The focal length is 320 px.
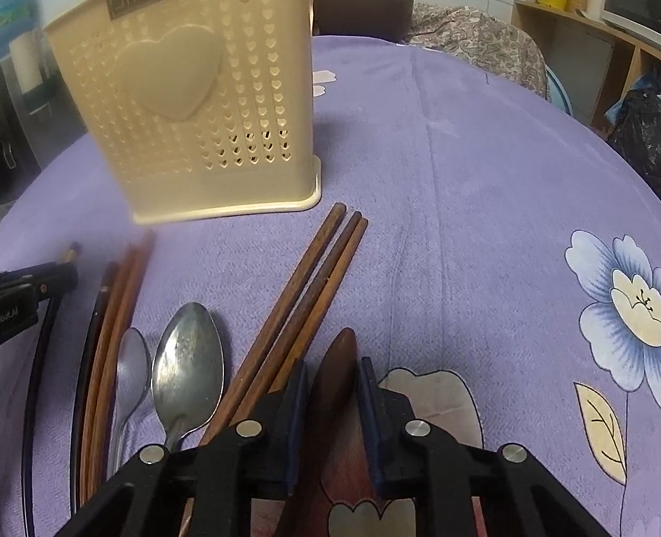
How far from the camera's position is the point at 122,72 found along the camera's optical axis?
0.110 meters

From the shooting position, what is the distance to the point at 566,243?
0.168m

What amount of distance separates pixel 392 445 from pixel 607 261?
0.201 metres

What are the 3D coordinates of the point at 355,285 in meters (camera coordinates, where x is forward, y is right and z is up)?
(0.155, 0.012, -0.008)

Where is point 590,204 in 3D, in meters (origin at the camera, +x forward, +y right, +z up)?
(0.194, 0.211, 0.056)

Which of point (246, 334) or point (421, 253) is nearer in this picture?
point (246, 334)

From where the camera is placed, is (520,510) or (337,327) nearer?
(520,510)

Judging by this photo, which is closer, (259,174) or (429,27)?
(259,174)

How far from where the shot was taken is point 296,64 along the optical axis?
4.89 inches

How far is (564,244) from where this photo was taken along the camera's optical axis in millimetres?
168

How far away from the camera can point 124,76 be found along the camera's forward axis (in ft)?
0.367

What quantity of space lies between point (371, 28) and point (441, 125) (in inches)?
18.72

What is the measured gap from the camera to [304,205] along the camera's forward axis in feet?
0.618

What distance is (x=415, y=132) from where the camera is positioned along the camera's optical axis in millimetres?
250

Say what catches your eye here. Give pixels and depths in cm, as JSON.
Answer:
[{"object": "knife handle", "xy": [331, 373], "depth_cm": 11.7}]

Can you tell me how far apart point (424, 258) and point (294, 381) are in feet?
0.317

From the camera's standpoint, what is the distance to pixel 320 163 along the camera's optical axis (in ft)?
0.720

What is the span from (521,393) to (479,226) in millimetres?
102
